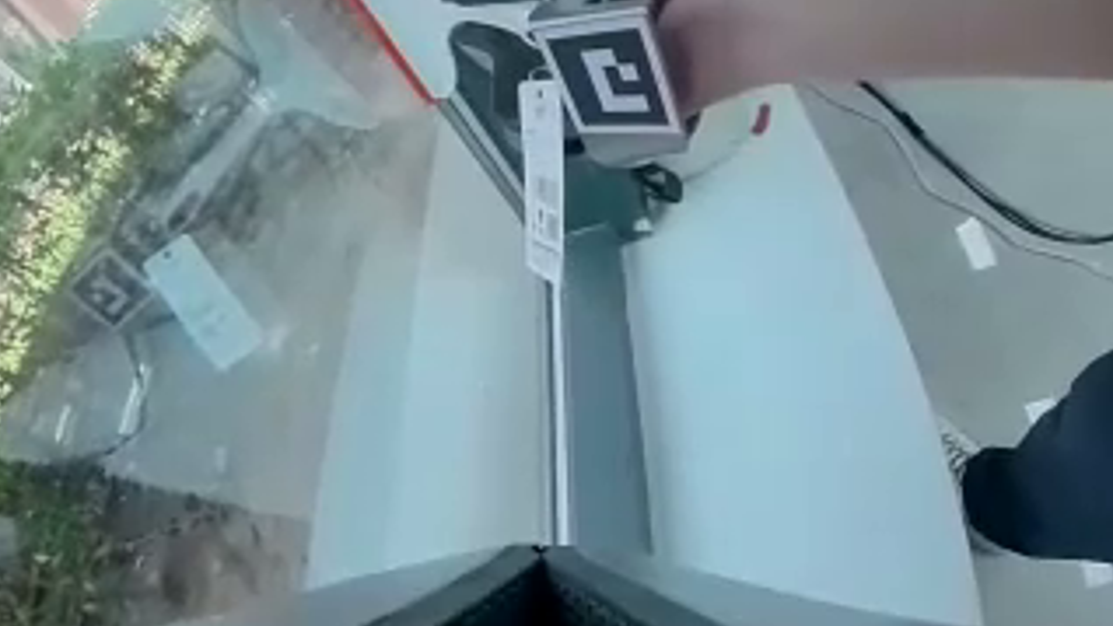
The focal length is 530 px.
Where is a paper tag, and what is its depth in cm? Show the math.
Location: (537, 99)
Opposite edges: (540, 78), (540, 274)
Size in the image = 274 - 78 = 196 px
Real size ≈ 9.8 cm
Depth = focal length * real size / size in the image = 530 * 9.8 / 196 = 26.5 cm
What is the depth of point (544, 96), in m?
0.237
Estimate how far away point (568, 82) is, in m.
0.211
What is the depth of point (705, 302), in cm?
60.3
